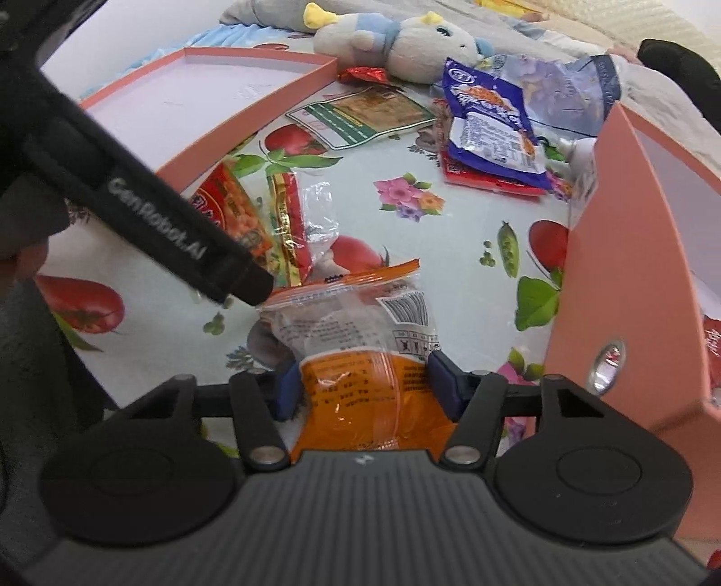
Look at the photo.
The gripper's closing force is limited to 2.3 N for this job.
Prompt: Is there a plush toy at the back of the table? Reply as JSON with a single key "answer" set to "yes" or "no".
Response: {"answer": "yes"}

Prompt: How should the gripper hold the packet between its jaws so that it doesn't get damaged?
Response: Squeeze it gently but securely, so the soft packet neither bursts nor slips.

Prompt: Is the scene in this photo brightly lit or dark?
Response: The scene is brightly lit.

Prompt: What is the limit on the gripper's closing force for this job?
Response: The closing force is limited to 2.3 N.

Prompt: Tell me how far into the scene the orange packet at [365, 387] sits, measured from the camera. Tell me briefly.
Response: Looks like 0.120m.

